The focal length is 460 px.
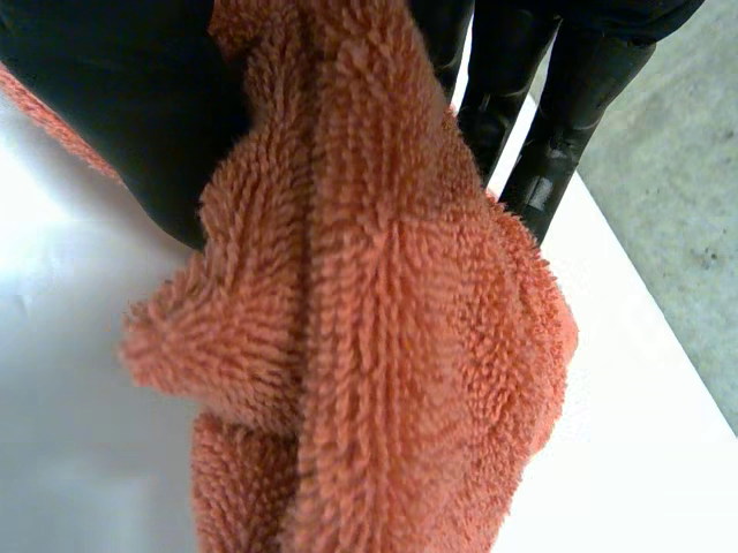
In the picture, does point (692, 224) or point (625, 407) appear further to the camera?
point (692, 224)

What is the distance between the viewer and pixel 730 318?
1.678 ft

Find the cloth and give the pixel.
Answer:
[392, 322]

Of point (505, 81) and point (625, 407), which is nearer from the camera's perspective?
point (505, 81)

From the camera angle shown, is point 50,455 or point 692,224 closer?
point 50,455

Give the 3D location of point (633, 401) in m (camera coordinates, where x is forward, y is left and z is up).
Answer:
(0.358, -0.214, -0.103)

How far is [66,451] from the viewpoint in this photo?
120 millimetres

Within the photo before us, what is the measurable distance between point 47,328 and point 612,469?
12.30 inches

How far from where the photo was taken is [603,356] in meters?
0.36

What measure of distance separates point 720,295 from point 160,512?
0.61 meters

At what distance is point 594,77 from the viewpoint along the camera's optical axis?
10.3cm

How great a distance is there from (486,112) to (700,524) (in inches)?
14.76

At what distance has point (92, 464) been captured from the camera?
121 mm

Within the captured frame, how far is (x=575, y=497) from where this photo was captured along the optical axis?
0.24 m

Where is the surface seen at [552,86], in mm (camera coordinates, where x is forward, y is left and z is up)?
(112, -47, 46)

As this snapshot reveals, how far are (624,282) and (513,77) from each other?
0.47 metres

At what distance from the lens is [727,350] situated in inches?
20.28

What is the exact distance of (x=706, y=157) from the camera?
20.30 inches
